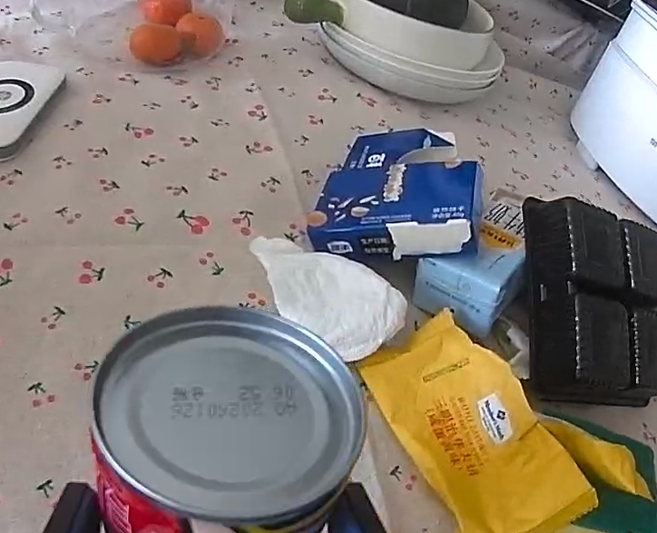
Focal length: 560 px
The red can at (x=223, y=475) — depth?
Around 89 mm.
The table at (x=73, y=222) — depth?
Around 270 mm.
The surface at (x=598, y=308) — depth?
Around 274 mm.
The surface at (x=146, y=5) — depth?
Around 370 mm.
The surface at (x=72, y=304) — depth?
Around 240 mm.
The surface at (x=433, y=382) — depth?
Around 260 mm.
